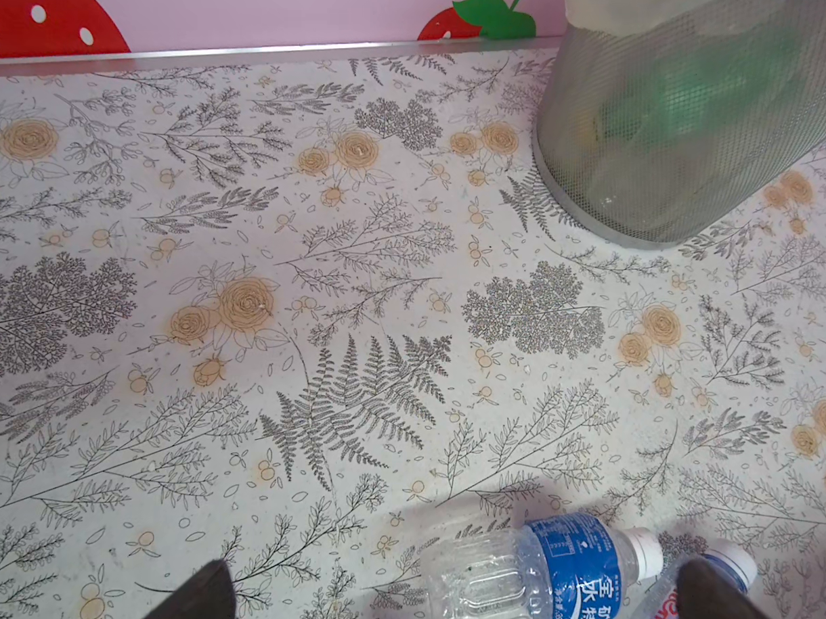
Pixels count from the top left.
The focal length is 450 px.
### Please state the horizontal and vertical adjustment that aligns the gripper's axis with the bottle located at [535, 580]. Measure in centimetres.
4.2 to the right and 16.0 down

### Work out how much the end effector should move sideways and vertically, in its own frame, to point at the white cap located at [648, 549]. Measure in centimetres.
12.2 to the right and 17.3 down

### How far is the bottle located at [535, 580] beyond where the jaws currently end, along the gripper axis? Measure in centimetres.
11.1

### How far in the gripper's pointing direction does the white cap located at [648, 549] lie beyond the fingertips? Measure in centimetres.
14.1

